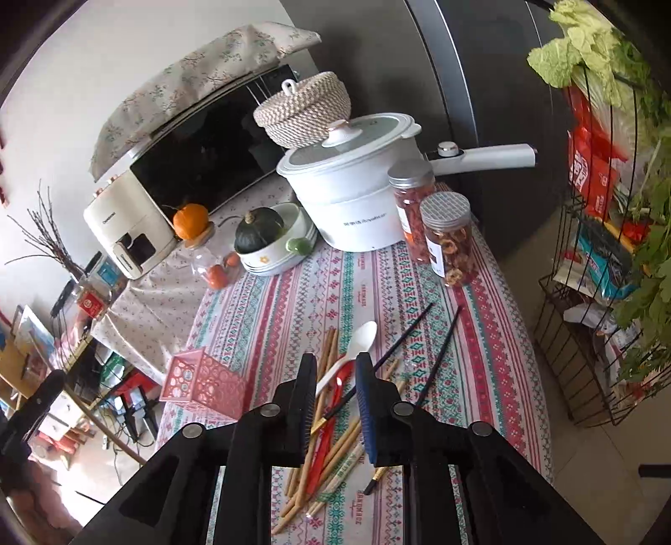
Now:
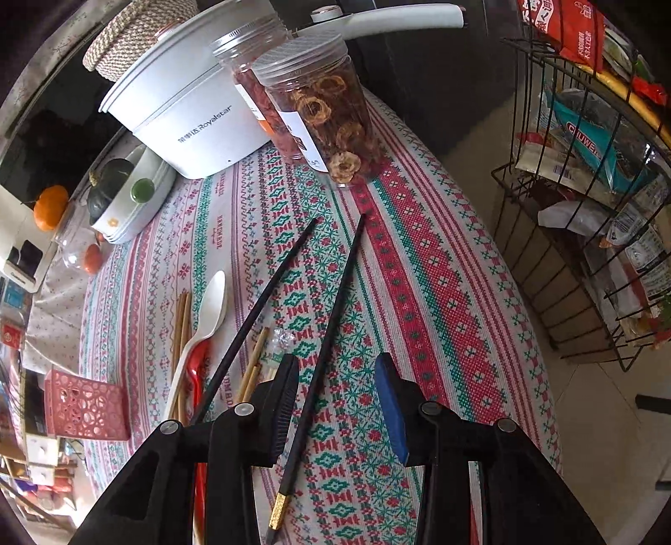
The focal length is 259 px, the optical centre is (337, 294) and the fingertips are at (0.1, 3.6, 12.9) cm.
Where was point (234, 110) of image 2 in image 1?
[387, 216]
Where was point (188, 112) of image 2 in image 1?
[358, 209]
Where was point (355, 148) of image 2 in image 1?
[461, 266]
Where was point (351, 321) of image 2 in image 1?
[447, 362]
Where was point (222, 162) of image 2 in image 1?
[367, 246]
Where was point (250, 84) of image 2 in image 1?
[409, 211]
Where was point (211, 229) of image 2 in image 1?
[356, 291]
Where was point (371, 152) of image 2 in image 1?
[468, 268]
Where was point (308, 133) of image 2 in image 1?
[441, 257]
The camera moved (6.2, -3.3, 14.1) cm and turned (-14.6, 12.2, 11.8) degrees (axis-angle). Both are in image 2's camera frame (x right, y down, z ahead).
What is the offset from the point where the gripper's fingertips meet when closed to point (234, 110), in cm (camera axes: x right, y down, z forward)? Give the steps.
In image 1: (387, 216)
Lens distortion: too large to triangulate
Depth by eye ≈ 18.1 cm
Right of the camera ≈ -9.6 cm
Down from the camera ≈ -17.2 cm
Offset = (right, down, depth) − fingertips = (-9.6, -17.2, 18.1) − (0.1, 3.6, 12.9) = (-9.7, -20.8, 5.2) cm
Would closing now pinch that exact spot? no
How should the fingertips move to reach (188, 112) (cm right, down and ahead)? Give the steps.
In image 1: (358, 209)
Lens distortion: too large to triangulate
Depth by eye ≈ 16.1 cm
Right of the camera ≈ -13.6 cm
Down from the camera ≈ -16.6 cm
Offset = (right, down, depth) − fingertips = (-13.6, -16.6, 16.1) − (0.1, 3.6, 12.9) = (-13.7, -20.2, 3.2) cm
Would closing now pinch that exact spot? no
